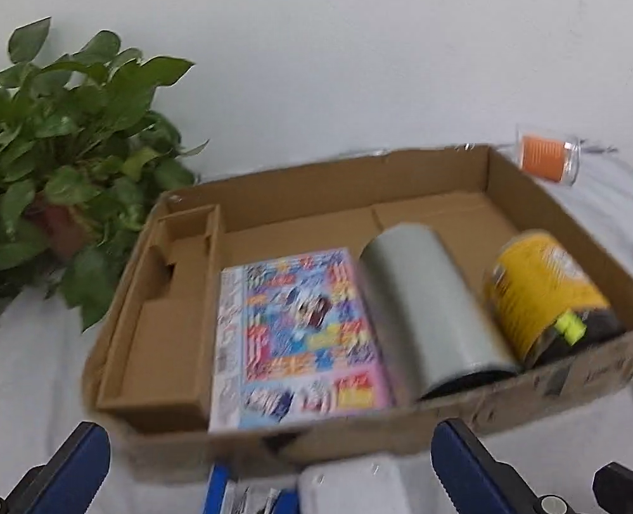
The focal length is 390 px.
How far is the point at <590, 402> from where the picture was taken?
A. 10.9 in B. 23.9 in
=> A. 10.9 in
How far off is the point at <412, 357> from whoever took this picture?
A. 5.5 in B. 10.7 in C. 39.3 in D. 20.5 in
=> B. 10.7 in
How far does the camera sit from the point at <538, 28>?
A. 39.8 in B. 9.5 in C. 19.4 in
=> C. 19.4 in
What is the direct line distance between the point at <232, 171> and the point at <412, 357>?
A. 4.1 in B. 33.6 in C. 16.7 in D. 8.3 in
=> C. 16.7 in
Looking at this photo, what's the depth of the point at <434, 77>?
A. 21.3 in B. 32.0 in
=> A. 21.3 in
